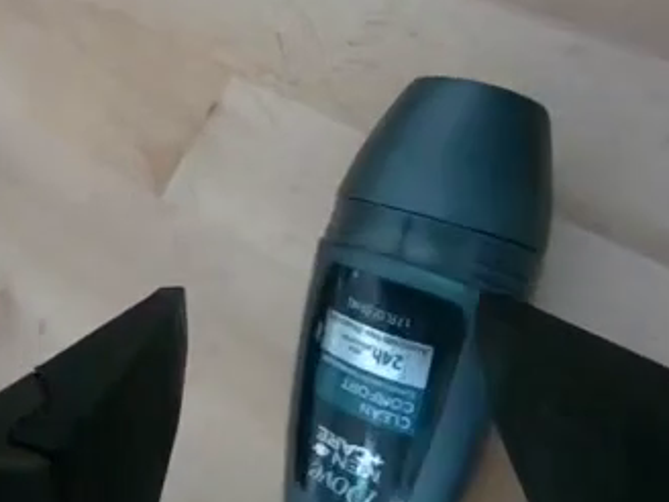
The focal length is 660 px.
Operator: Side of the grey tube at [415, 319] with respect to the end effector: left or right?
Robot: right
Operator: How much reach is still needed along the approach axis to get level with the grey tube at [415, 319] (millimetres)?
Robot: about 11 mm
